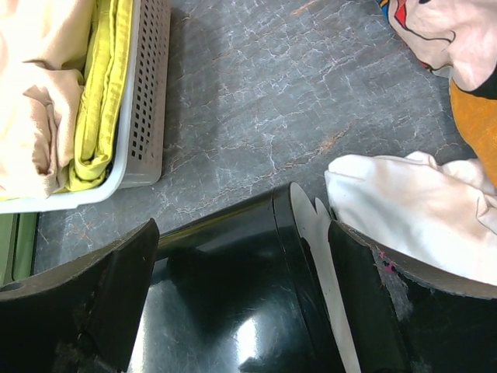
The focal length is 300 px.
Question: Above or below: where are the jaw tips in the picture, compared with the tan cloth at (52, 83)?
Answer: below

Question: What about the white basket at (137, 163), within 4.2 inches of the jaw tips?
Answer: nope

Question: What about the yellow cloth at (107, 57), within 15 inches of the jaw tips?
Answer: yep

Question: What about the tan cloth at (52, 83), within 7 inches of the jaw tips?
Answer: nope

